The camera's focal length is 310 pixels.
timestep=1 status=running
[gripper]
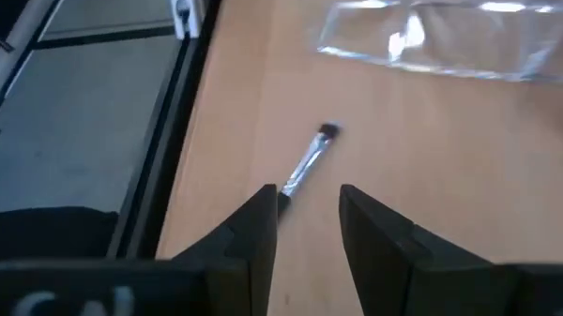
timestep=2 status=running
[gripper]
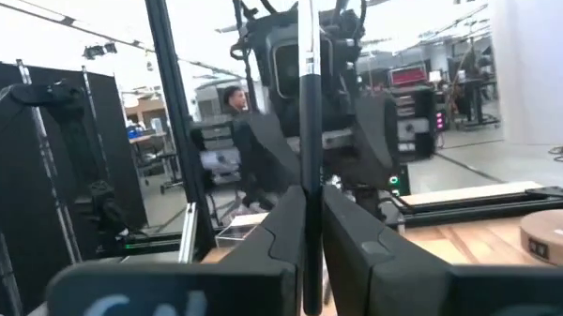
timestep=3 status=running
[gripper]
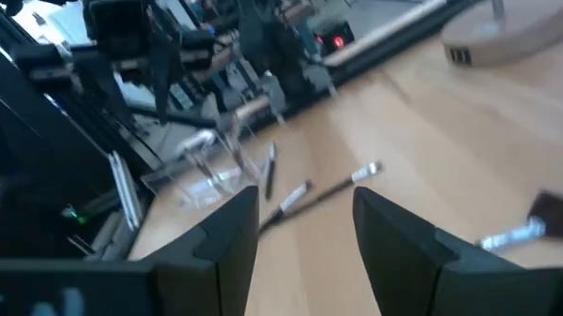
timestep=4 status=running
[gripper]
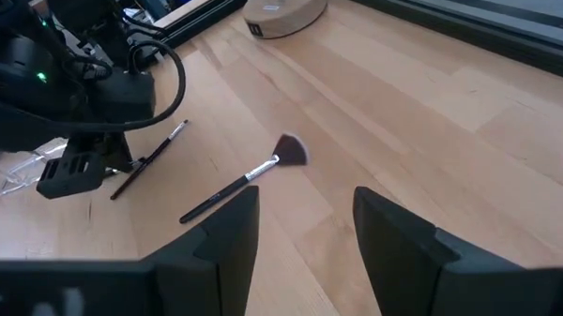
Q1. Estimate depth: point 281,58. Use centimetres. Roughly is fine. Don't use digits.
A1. forty-five centimetres

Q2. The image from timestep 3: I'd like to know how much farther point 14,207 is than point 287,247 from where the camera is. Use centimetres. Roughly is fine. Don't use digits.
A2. thirty centimetres

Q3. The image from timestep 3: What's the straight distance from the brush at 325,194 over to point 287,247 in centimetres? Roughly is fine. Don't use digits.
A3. eight centimetres

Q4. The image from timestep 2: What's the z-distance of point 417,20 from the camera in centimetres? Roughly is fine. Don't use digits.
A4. three hundred thirty-five centimetres

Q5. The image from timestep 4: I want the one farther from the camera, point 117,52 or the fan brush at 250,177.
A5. point 117,52

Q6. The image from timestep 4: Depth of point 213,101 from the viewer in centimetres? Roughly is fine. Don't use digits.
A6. forty-four centimetres

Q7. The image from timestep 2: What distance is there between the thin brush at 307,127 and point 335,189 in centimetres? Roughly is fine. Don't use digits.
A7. two centimetres

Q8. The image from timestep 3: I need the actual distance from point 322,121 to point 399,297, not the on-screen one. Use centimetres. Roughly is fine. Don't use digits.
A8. forty-three centimetres

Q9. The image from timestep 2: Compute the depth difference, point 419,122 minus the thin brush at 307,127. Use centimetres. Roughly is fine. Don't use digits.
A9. thirteen centimetres

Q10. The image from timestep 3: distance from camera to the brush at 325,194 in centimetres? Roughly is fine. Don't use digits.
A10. thirty-five centimetres

